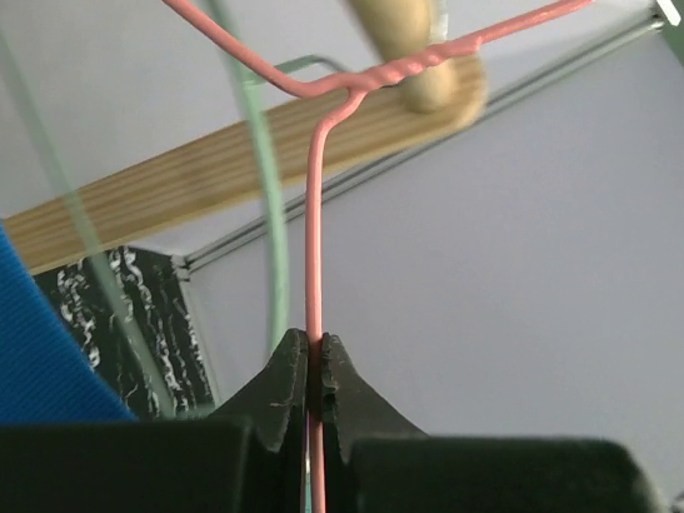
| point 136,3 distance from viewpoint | 43.6 cm |
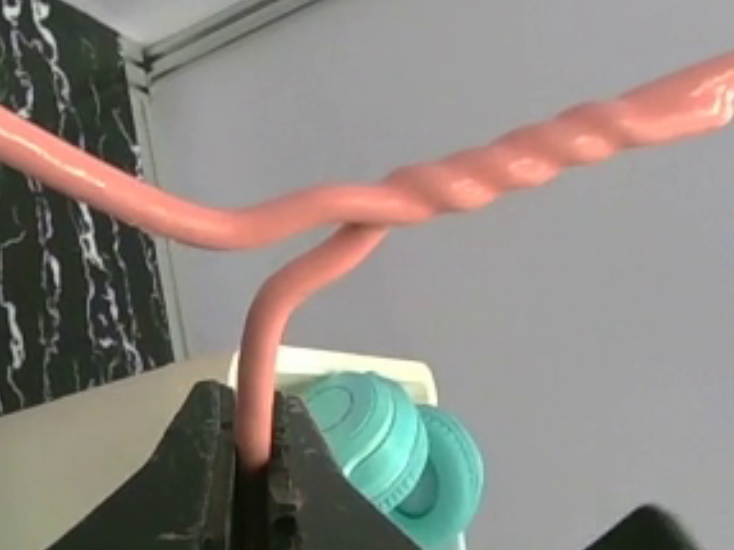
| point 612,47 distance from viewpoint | 89.4 cm |
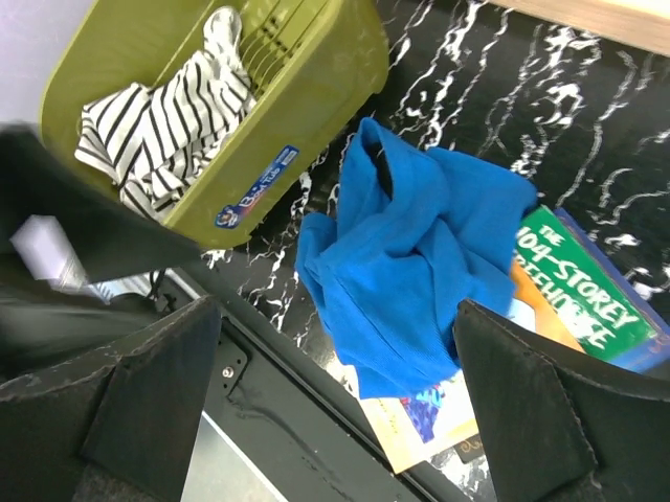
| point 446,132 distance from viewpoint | 44.1 cm |
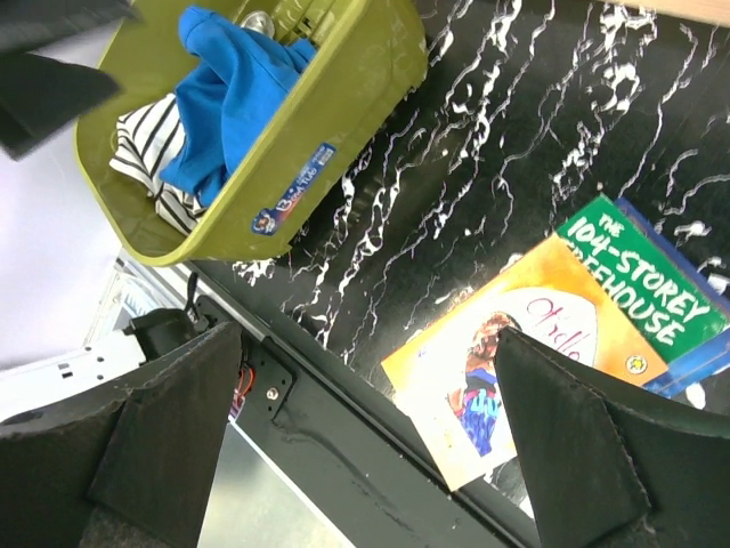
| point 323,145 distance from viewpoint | 43.0 cm |
